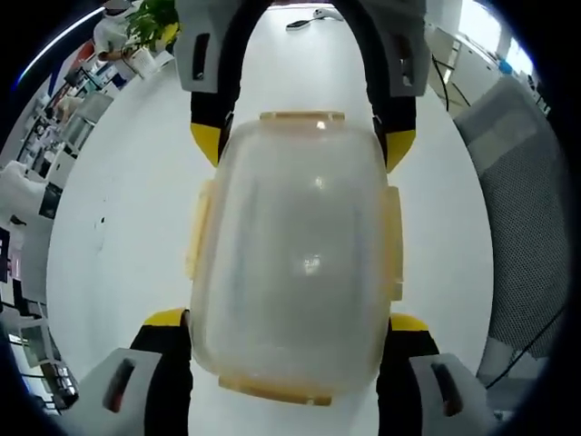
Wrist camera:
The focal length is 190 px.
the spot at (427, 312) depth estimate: 0.131 meters.
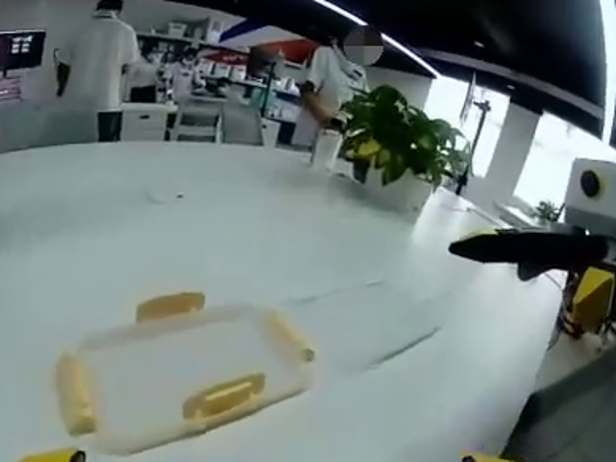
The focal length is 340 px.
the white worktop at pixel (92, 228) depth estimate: 0.395 meters.
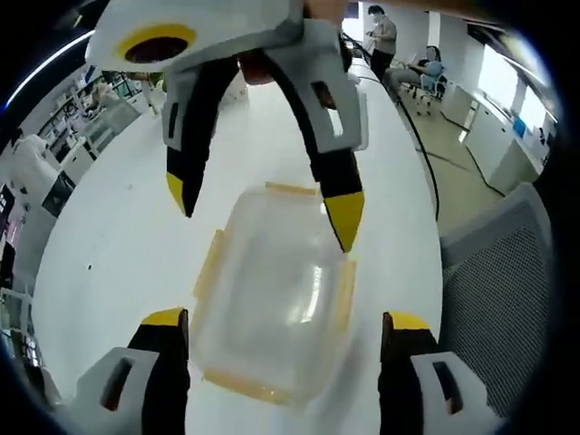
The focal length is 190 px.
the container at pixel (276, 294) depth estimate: 0.198 meters.
